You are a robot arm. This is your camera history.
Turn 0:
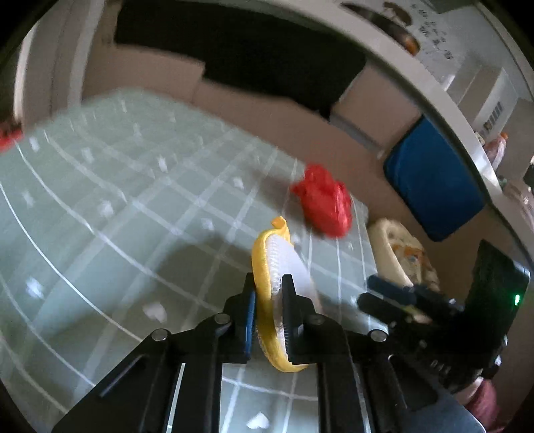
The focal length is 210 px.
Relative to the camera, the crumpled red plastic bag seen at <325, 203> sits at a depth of 251 millimeters.
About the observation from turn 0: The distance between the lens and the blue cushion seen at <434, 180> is 369 millimeters.
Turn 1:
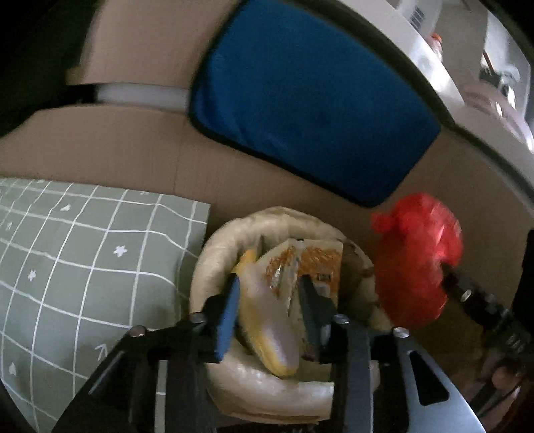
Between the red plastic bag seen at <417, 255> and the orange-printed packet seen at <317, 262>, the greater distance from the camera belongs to the orange-printed packet.
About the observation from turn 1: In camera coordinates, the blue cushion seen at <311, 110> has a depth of 214 millimeters.
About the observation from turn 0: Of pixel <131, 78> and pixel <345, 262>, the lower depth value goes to pixel <345, 262>.
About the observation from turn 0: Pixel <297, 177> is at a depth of 374 millimeters.
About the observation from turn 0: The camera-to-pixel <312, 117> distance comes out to 370 millimeters.
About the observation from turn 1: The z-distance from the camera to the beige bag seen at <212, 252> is 188 millimeters.
